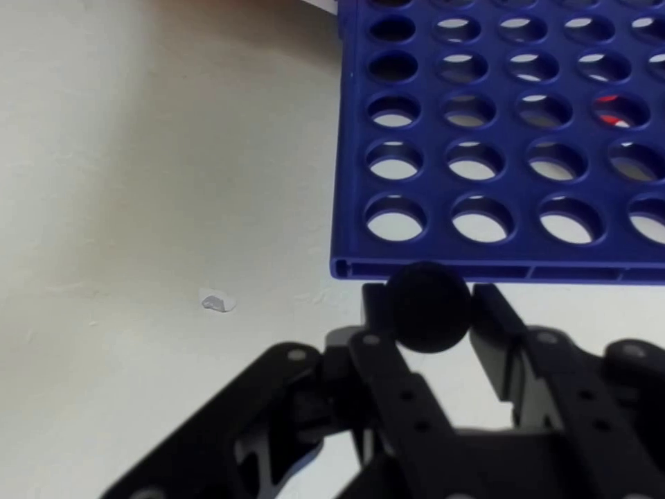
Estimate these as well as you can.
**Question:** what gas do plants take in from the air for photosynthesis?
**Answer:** carbon dioxide

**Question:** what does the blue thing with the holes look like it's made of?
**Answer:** hard plastic

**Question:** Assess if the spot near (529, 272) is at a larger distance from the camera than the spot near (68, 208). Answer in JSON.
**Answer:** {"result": false}

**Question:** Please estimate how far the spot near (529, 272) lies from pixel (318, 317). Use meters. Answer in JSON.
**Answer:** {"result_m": 0.153}

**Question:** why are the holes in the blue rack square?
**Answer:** they aren't square, the holes in the blue rack are round.

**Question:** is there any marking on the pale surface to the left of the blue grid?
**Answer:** yes, there's a small chipped-looking patch with grey showing in it.

